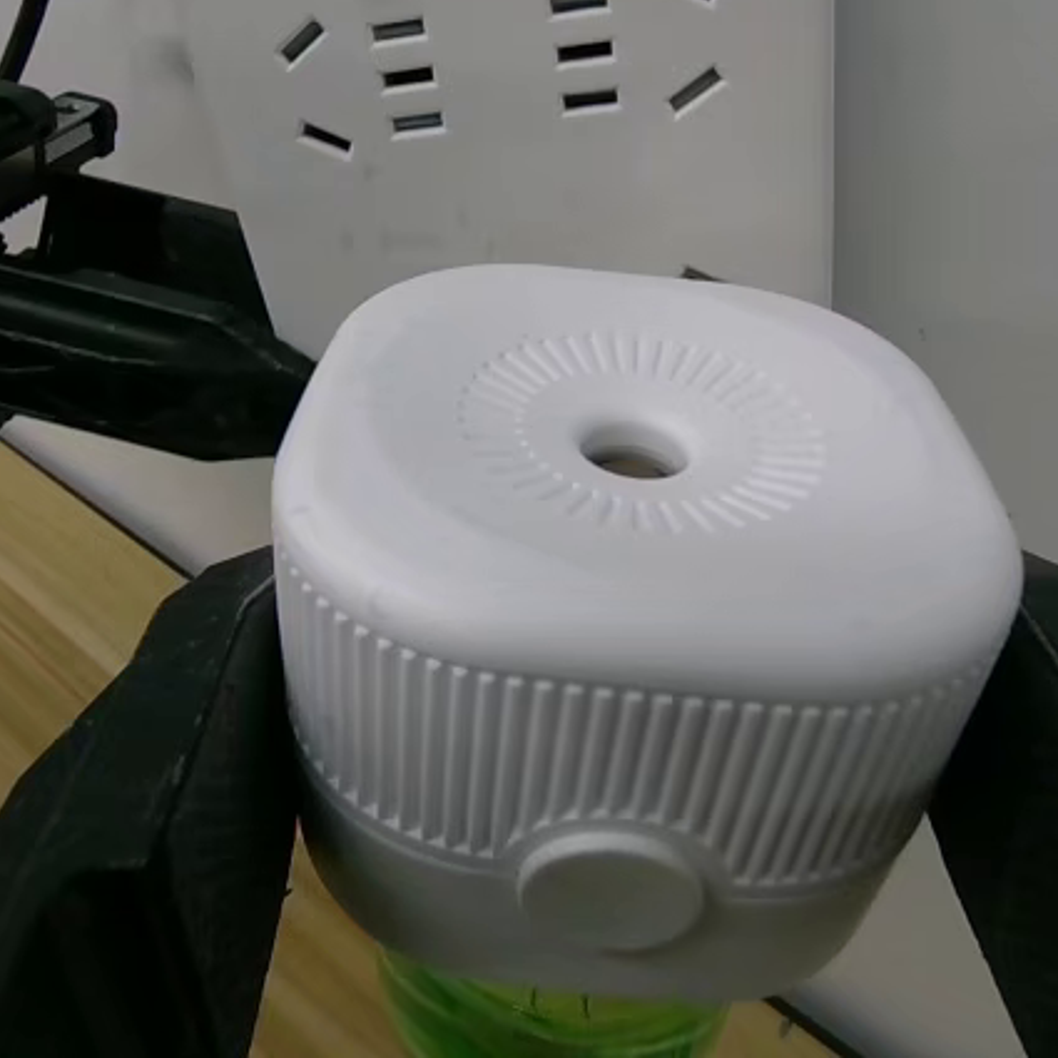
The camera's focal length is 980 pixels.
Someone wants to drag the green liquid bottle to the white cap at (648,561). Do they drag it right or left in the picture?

Right

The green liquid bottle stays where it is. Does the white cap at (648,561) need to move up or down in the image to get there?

Down

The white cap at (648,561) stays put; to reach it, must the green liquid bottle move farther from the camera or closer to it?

Closer

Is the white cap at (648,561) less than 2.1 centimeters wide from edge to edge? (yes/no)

No

